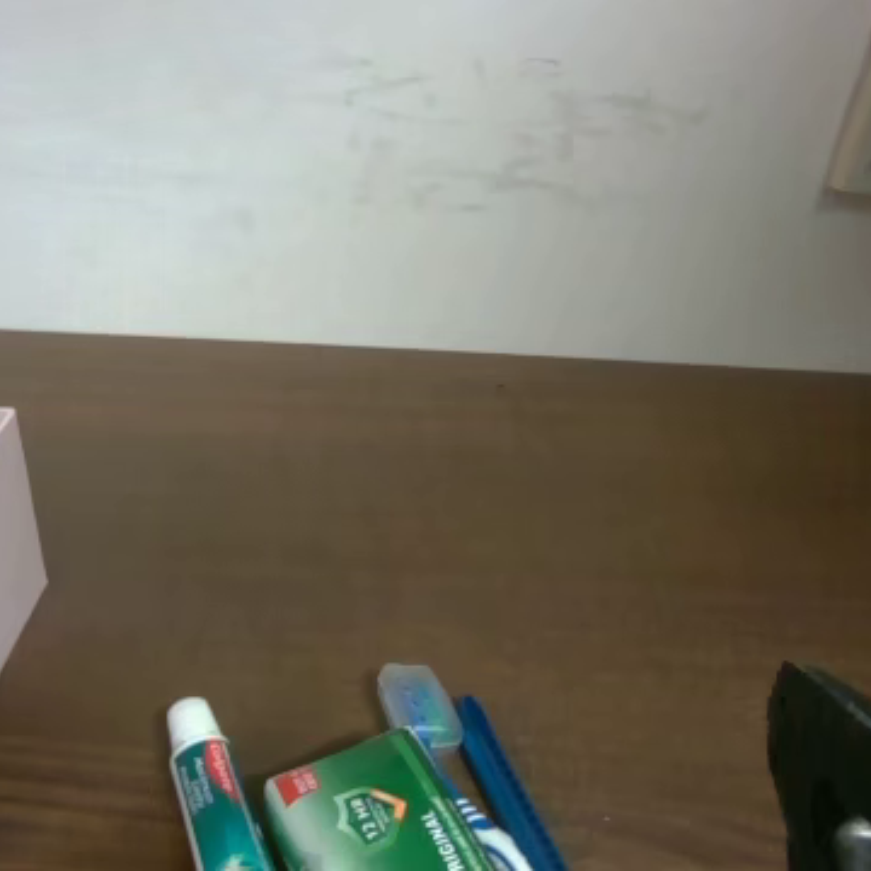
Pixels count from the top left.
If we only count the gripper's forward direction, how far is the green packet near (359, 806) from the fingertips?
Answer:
0.100 m.
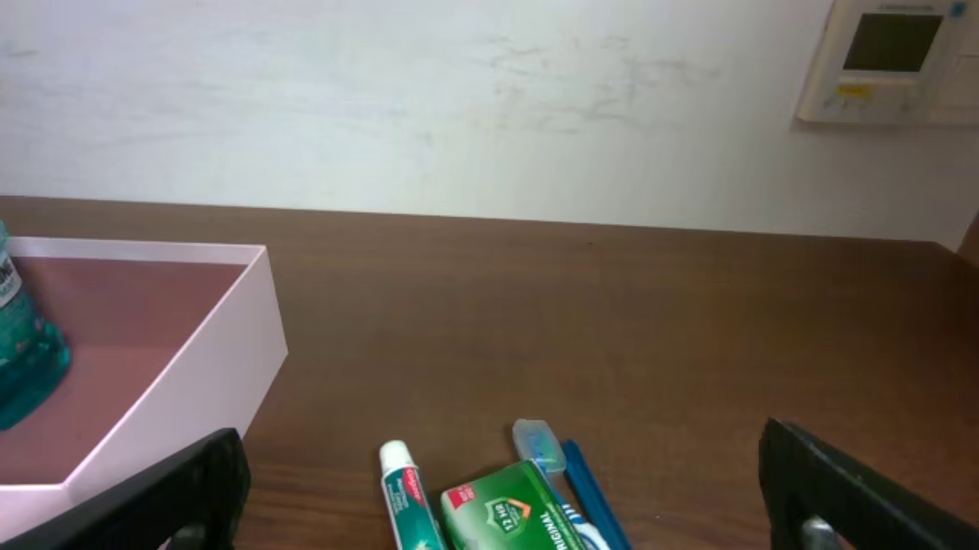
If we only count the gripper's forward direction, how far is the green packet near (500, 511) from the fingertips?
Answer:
0.099 m.
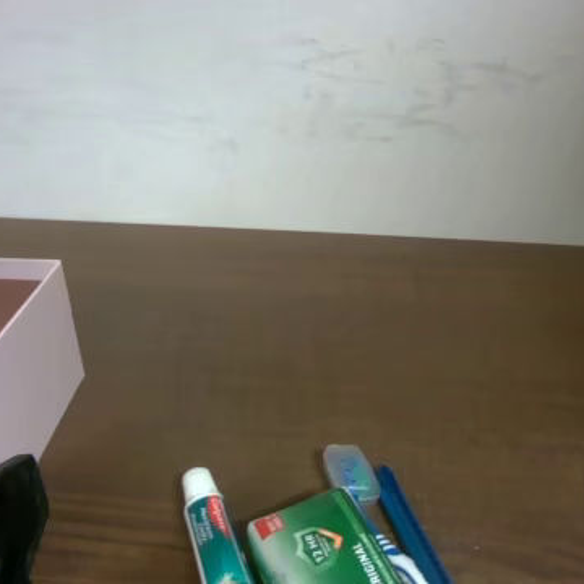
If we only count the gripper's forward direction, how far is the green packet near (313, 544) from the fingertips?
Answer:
0.098 m.
